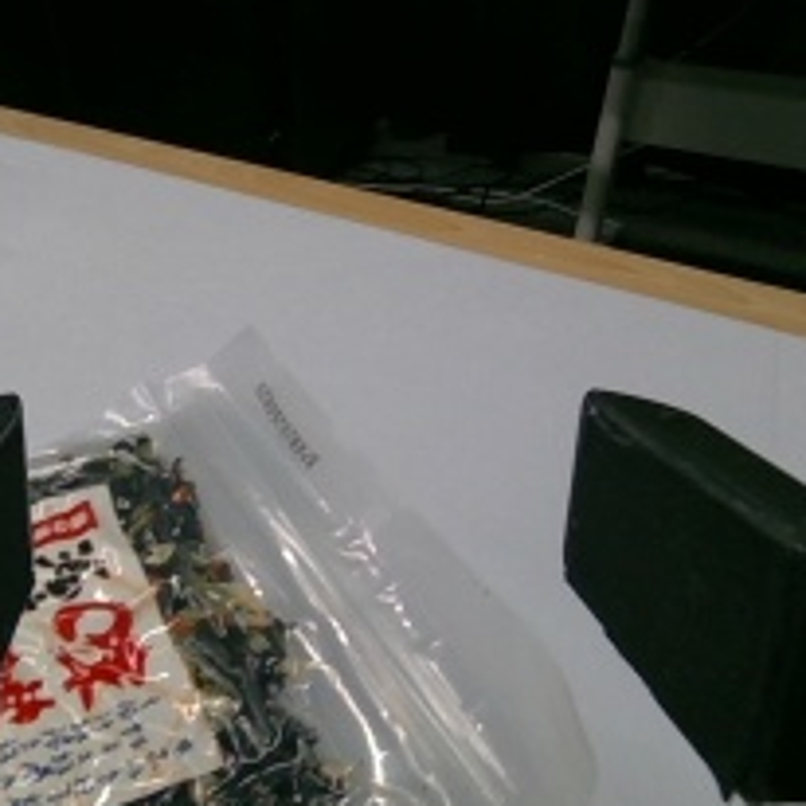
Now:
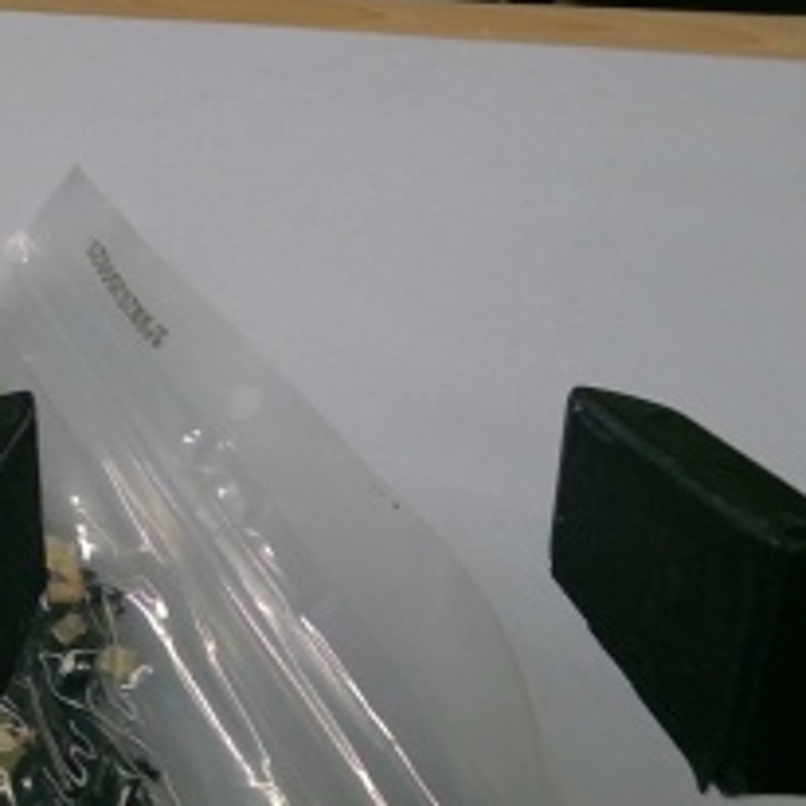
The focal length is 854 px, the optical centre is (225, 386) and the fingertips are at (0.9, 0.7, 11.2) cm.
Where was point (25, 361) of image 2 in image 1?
[209, 462]
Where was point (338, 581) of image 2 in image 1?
[446, 634]
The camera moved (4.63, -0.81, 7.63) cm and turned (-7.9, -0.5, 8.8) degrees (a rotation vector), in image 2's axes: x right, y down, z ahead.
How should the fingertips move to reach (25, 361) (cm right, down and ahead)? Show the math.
Match in image 1: (209, 462)
Lens distortion: small
Corrected for the turn = (209, 462) rotated by (7.9, 0.5, -8.8) degrees = (219, 345)
Shift in x = 219 - 25 = 194 px
Pixels from centre = 219 - 225 = -6 px
Depth = (focal length · move right - pixels from centre · move ahead) / shift = (854 · 4.63 - (-6) · 7.63) / 194 = (3954.02 - (-45.78)) / 194 = 3999.8 / 194 = 20.6 cm
Right of the camera = (x - centre x) · depth / focal length = (25 - 225) · 20.6 / 854 = -4.8 cm
Down from the camera = (y - centre y) · depth / focal length = (361 - 386) · 20.6 / 854 = -0.6 cm
Offset = (right, down, depth) - fingertips = (-4.8, -0.6, 20.6) - (0.9, 0.7, 11.2) = (-5.7, -1.3, 9.4) cm
Would the fingertips close on that exact spot? no
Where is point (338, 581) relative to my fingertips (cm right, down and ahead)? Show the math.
Match in image 1: (446, 634)
Lens distortion: small
Corrected for the turn = (446, 634) rotated by (7.9, 0.5, -8.8) degrees = (474, 475)
Shift in x = 474 - 338 = 136 px
Pixels from centre = 474 - 225 = 249 px
Depth = (focal length · move right - pixels from centre · move ahead) / shift = (854 · 4.63 - 249 · 7.63) / 136 = (3954.02 - 1899.87) / 136 = 2054.15 / 136 = 15.1 cm
Right of the camera = (x - centre x) · depth / focal length = (338 - 225) · 15.1 / 854 = 2.0 cm
Down from the camera = (y - centre y) · depth / focal length = (581 - 386) · 15.1 / 854 = 3.4 cm
Offset = (right, down, depth) - fingertips = (2.0, 3.4, 15.1) - (0.9, 0.7, 11.2) = (1.1, 2.7, 3.9) cm
Would the fingertips close on that exact spot? no
